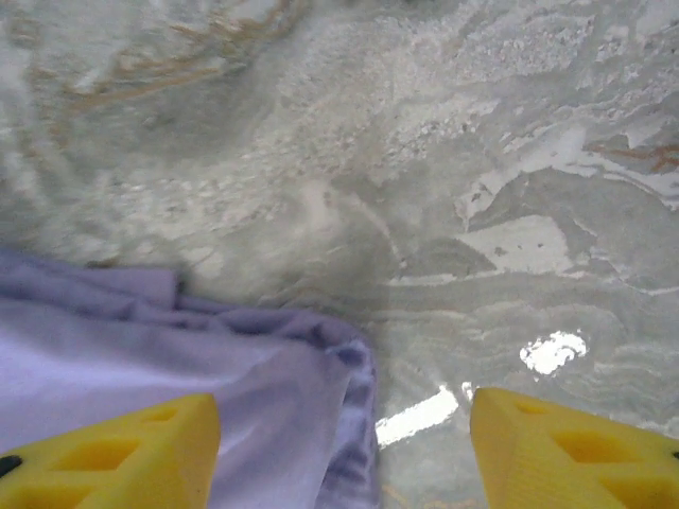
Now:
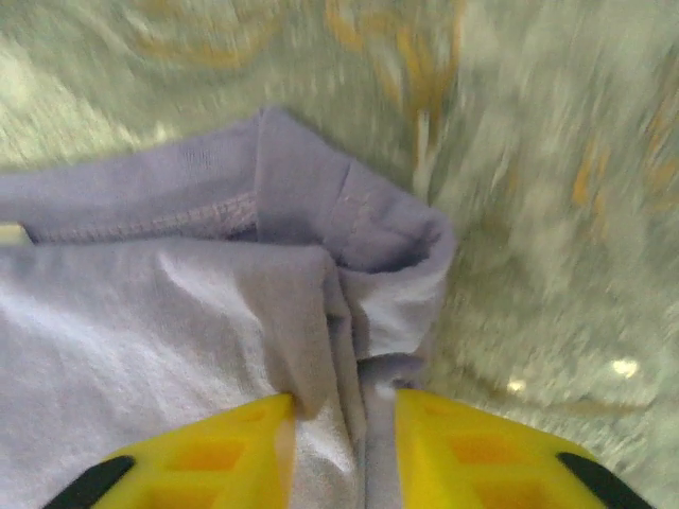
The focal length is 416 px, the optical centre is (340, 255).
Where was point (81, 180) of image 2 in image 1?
out of view
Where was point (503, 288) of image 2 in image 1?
[20, 215]
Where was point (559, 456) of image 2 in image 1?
on the gripper
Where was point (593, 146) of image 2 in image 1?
[22, 126]
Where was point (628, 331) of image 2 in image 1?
[86, 215]
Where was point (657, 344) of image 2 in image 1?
[102, 217]
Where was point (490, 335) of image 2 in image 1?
[28, 244]
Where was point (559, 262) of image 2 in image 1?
[38, 190]
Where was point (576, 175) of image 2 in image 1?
[22, 142]
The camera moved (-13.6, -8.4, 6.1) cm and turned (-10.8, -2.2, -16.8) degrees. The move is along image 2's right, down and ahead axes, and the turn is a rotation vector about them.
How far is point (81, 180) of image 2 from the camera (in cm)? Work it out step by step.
In image 1: out of view, so can't triangulate
Estimated depth ≈ 10.1 cm
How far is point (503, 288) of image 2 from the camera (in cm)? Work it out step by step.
In image 1: (20, 215)
Lens distortion: small
With the camera's turn undone = (20, 215) rotated by (10.8, 2.2, 16.8) degrees = (64, 44)
Parallax in x = 64 - 503 = -439 px
Pixels from centre = 64 - 340 = -276 px
Depth = (focal length × move right - pixels from centre × move ahead) / parallax = (416 × (-13.6) - (-276) × 6.1) / (-439) = (-5657.6 - (-1683.6)) / (-439) = -3974 / (-439) = 9.1 cm
